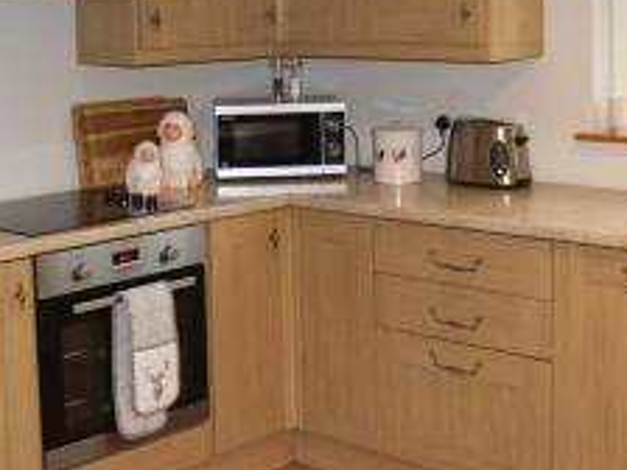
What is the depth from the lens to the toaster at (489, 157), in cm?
388.9
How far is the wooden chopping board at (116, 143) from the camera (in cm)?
404.7
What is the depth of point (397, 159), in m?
3.99
